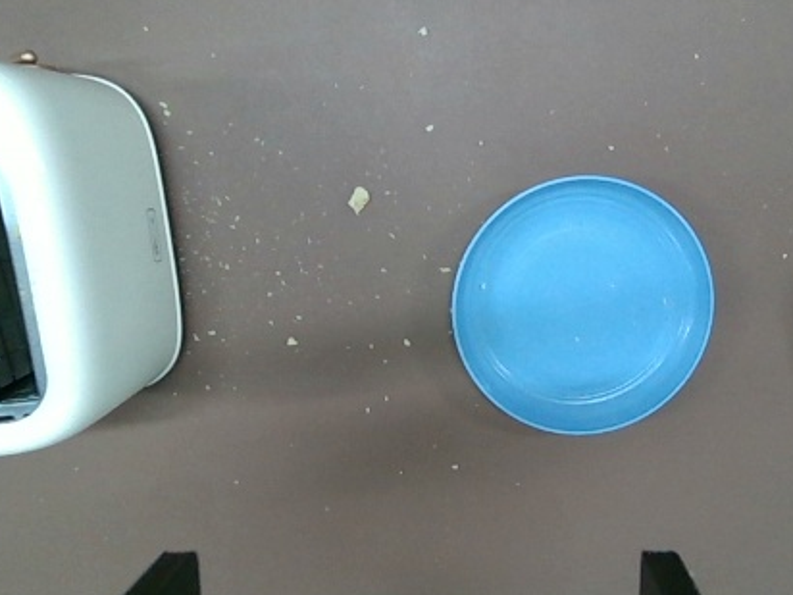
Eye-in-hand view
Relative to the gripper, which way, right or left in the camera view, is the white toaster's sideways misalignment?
left
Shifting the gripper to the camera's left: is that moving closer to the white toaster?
yes
